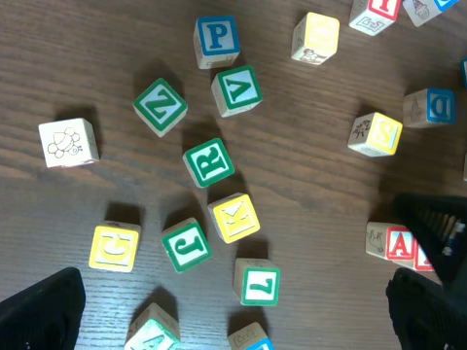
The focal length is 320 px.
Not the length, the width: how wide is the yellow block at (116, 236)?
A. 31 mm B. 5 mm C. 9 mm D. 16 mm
A
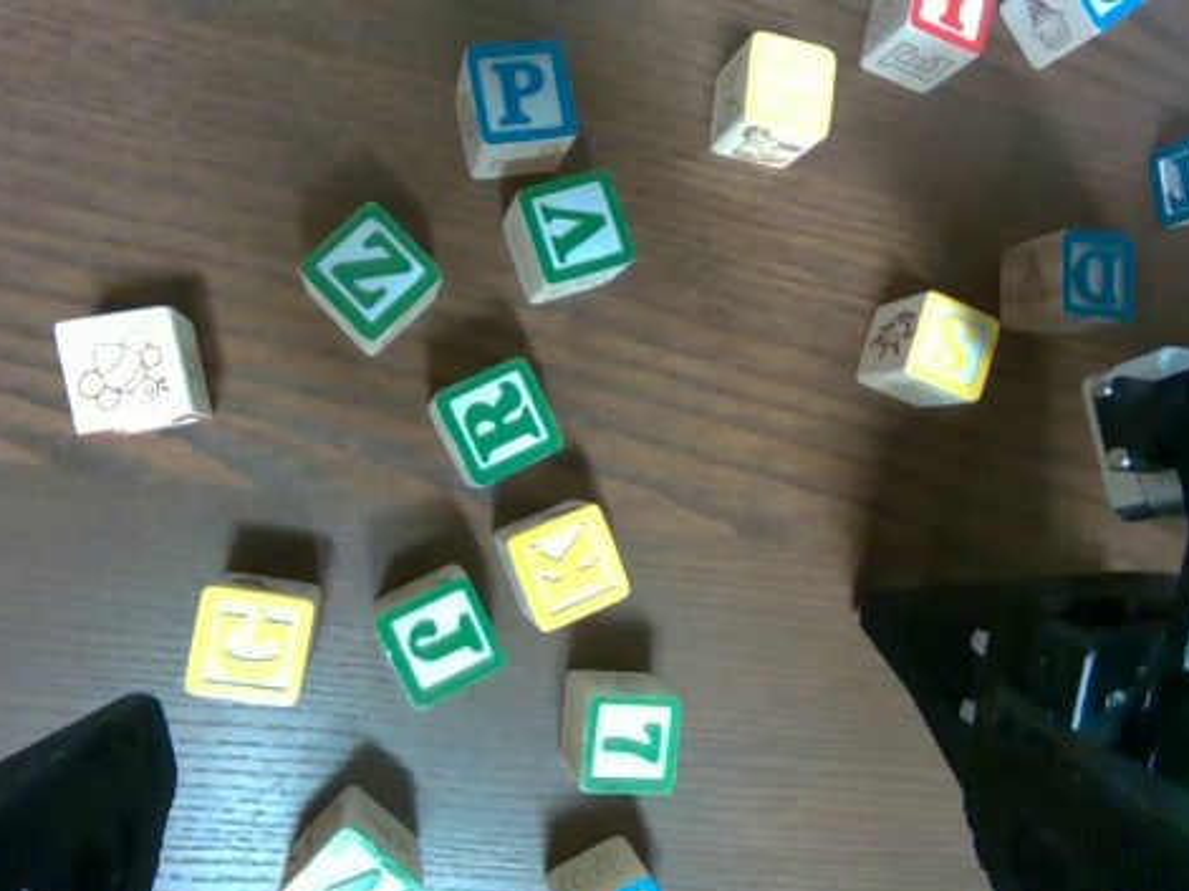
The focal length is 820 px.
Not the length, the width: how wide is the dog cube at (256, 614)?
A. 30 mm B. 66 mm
A
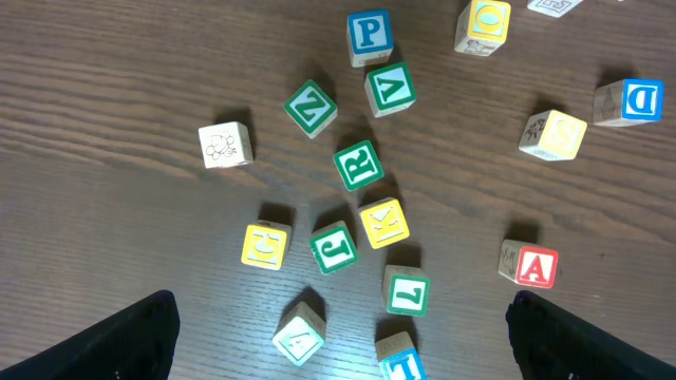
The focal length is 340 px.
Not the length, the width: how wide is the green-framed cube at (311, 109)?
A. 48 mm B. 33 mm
B
